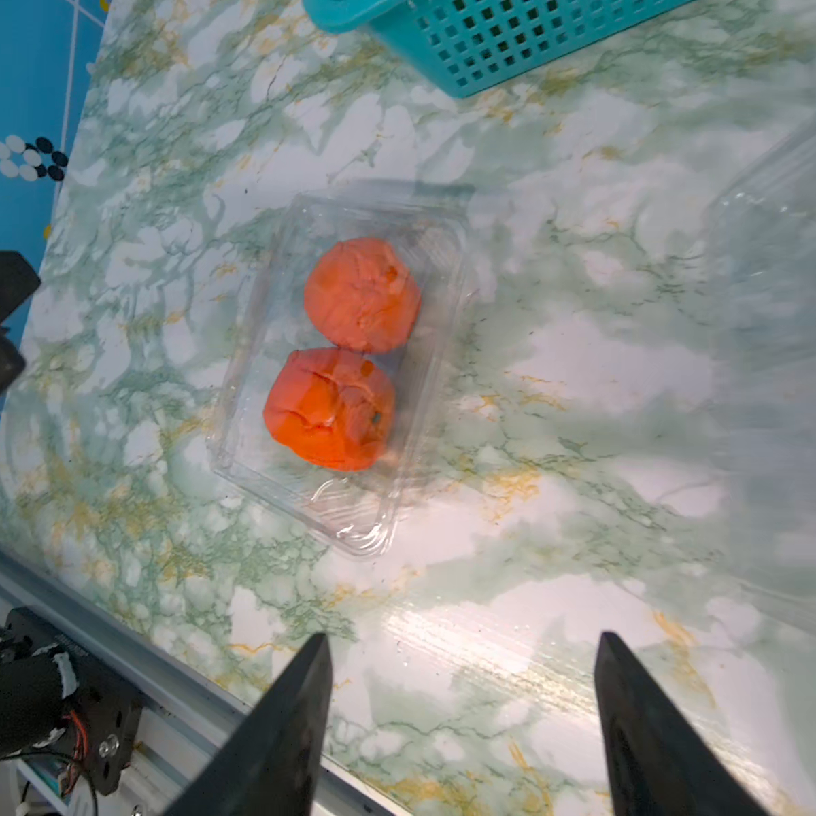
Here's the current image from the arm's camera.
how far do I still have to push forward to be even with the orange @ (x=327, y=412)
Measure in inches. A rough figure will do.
approx. 6 inches
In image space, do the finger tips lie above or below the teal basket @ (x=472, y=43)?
below
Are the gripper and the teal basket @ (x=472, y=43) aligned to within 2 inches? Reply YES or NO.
NO
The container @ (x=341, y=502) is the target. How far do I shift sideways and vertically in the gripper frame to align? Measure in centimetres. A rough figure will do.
left by 7 centimetres, then down by 10 centimetres
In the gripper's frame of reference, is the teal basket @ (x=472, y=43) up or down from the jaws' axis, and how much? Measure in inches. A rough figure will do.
up by 6 inches
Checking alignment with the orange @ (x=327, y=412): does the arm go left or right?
left
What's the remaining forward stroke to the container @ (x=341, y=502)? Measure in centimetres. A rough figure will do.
approx. 18 centimetres
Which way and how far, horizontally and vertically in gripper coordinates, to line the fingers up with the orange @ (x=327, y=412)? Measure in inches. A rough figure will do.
left by 3 inches, then down by 1 inch
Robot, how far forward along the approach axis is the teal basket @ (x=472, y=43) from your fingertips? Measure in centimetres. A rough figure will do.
approx. 26 centimetres
